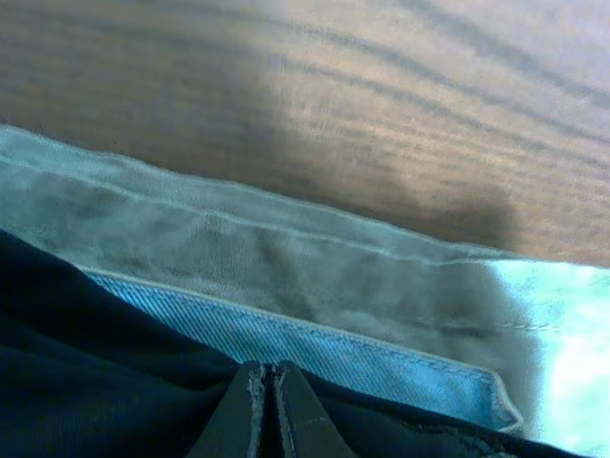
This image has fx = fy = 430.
the spot at <222, 246> observed depth (mm): 128
distance camera to the spot at <284, 243> (mm): 133
camera depth of the spot at <41, 183> (mm): 114
distance from the spot at <330, 372> to the spot at <195, 340> (mm): 39
the spot at <222, 246> ↔ the spot at <284, 243> distance (mm): 19
